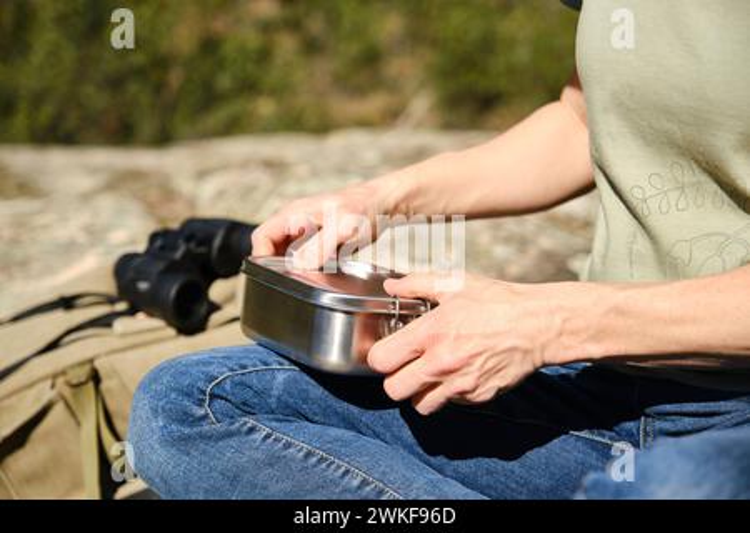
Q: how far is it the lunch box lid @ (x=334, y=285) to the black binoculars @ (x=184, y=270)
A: 16 inches
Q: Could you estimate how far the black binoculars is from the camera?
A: 57 inches
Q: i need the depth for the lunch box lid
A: 42 inches
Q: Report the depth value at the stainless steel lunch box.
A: 40 inches
